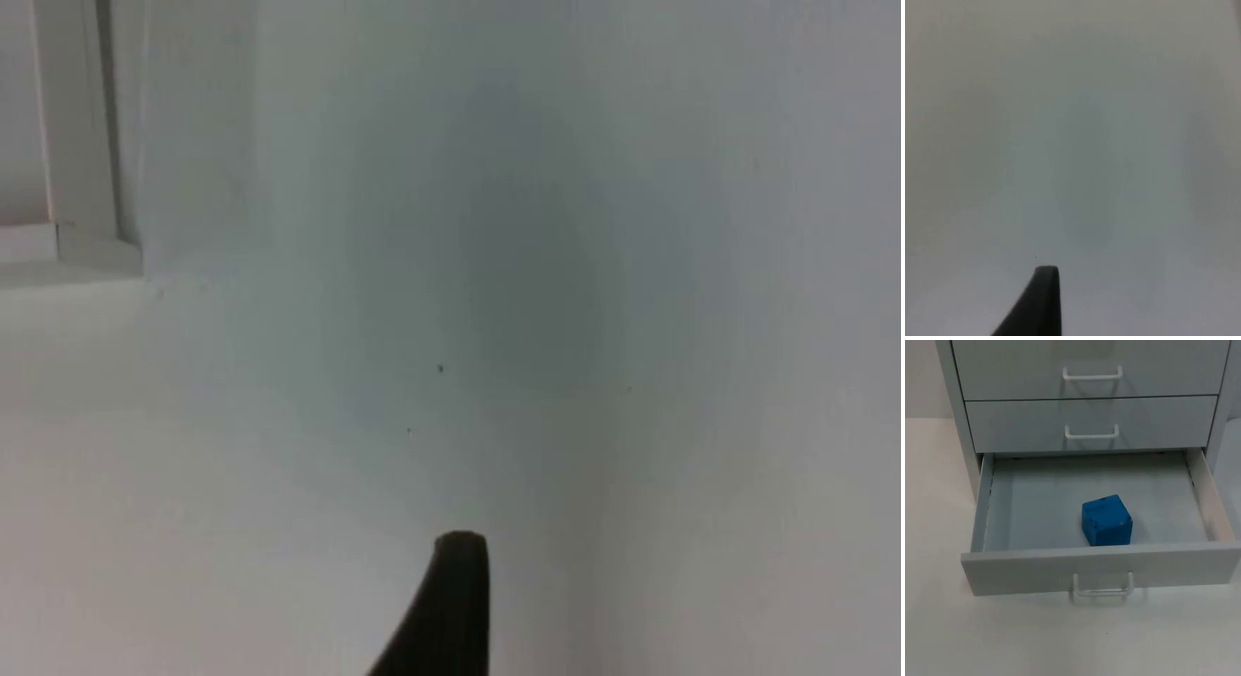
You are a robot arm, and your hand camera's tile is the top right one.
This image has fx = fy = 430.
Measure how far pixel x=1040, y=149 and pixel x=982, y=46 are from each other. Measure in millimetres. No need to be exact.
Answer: 101 mm
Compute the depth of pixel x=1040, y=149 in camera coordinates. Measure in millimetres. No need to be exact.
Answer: 342 mm
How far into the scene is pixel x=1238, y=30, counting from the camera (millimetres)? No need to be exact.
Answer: 360 mm
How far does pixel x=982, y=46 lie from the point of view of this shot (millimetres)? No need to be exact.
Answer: 360 mm
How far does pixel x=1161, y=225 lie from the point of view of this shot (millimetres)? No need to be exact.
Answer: 330 mm
